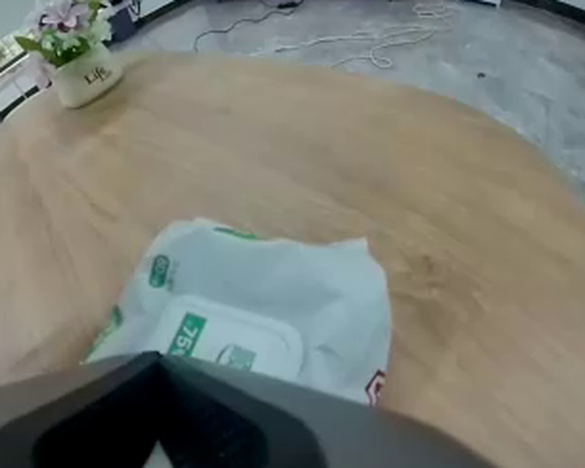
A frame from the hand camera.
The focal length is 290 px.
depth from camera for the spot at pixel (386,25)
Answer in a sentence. Its depth is about 144.3 cm.
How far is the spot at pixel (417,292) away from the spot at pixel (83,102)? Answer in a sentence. That's roughly 51.5 cm.
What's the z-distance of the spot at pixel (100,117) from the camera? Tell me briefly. Depth: 33.2 cm.
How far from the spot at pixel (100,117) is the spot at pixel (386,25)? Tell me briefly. Close to 166.4 cm.
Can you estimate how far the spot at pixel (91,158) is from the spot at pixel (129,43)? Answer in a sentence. The distance is about 289.5 cm.
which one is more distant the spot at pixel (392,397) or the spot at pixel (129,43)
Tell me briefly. the spot at pixel (129,43)
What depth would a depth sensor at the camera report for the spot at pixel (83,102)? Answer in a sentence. The spot at pixel (83,102) sits about 36.4 cm away.
